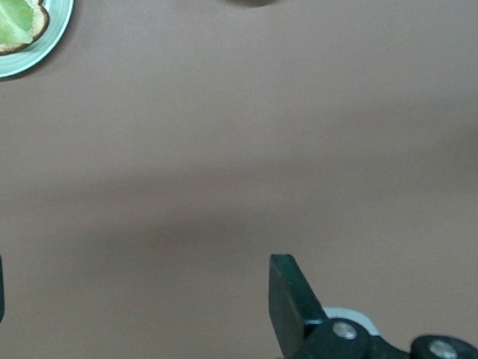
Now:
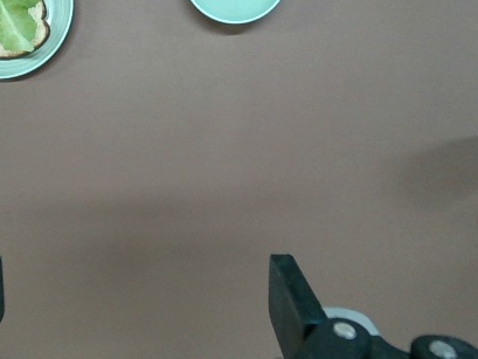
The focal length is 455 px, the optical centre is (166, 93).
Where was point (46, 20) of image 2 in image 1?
[43, 6]
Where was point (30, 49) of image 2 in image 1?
[29, 41]
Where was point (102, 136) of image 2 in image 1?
[119, 134]
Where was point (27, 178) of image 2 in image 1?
[37, 189]
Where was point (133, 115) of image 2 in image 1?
[153, 107]
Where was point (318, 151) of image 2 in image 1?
[369, 133]
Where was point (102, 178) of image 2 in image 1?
[123, 182]
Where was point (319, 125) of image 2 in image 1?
[369, 104]
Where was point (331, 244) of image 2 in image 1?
[390, 239]
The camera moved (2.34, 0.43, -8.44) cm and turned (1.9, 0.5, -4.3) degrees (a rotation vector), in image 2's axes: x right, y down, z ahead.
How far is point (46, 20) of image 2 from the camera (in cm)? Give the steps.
Same point in image 1: (43, 6)
Lens distortion: small
Without the rotation = (43, 6) rotated by (-1.9, -0.5, 4.3) degrees = (46, 12)
Disparity in y = 12 - 20 = -8 px, too small to triangulate
Estimated depth ≈ 61.2 cm
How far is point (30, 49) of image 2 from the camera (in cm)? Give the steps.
Same point in image 1: (29, 41)
Lens distortion: small
Without the rotation = (29, 41) rotated by (-1.9, -0.5, 4.3) degrees = (29, 46)
Disparity in y = 46 - 49 = -3 px, too small to triangulate
Estimated depth ≈ 58.2 cm
